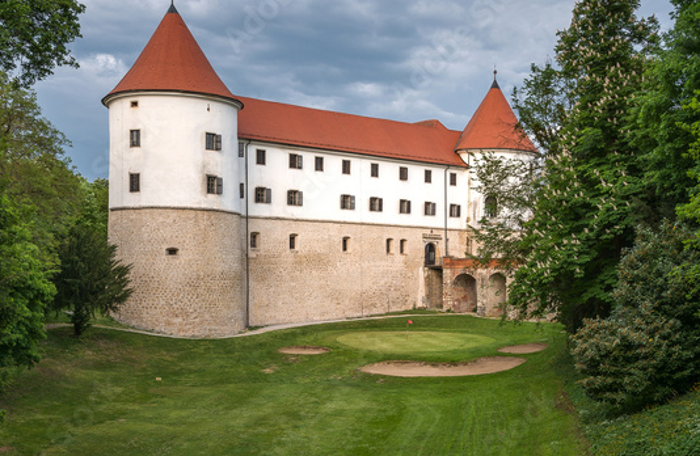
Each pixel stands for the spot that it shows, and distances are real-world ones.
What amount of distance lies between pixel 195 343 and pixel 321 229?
14.9 metres

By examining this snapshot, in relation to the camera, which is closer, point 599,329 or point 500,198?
point 599,329

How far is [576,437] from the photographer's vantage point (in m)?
18.5

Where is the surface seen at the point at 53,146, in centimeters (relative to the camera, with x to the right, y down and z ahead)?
(-1465, -405, 3559)

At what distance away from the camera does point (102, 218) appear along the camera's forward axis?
5480 cm

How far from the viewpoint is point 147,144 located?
4106 cm

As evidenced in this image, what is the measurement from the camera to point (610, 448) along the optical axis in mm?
16403

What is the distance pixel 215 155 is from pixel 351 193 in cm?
1231

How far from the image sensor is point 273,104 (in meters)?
51.6

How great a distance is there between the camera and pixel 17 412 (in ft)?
73.5

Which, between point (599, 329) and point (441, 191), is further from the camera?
point (441, 191)

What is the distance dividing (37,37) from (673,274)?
67.3ft

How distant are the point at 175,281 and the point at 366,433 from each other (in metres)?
22.4

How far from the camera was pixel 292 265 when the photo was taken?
4853 cm

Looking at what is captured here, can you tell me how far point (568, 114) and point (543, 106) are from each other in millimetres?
1338

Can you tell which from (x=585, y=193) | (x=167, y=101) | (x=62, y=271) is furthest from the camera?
(x=167, y=101)

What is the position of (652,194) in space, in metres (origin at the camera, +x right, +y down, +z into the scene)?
(9.26, -1.02, 21.26)

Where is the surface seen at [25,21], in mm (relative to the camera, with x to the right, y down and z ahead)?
(-9881, -6307, 21997)

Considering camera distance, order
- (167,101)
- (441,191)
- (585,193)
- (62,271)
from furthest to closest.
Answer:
(441,191) > (167,101) > (62,271) > (585,193)

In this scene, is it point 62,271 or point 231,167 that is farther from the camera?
point 231,167

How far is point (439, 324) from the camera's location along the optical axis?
46.8 metres

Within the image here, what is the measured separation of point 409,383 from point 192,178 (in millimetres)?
19729

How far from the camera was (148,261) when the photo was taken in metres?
40.8
